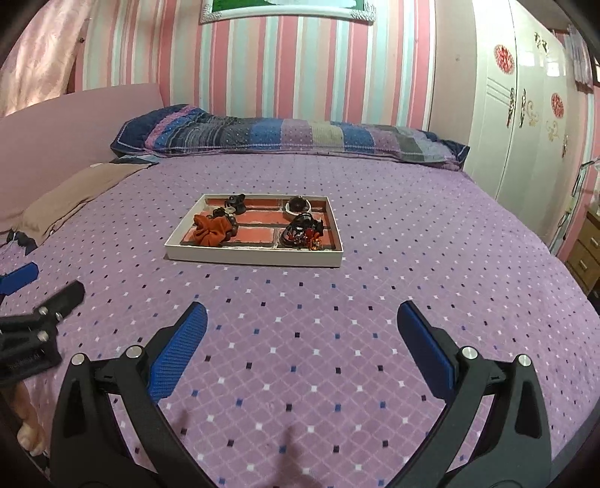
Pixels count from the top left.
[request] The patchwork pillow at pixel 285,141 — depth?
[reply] 111.2 cm
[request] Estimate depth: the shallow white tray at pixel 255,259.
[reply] 39.9 cm
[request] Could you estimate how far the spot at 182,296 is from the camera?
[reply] 32.7 cm
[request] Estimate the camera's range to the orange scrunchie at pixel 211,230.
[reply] 42.9 cm
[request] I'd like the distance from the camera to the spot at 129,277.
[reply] 34.4 cm
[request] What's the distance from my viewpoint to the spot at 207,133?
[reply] 113.4 cm
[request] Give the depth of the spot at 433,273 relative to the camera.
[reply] 40.3 cm
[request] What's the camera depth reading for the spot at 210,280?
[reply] 36.5 cm
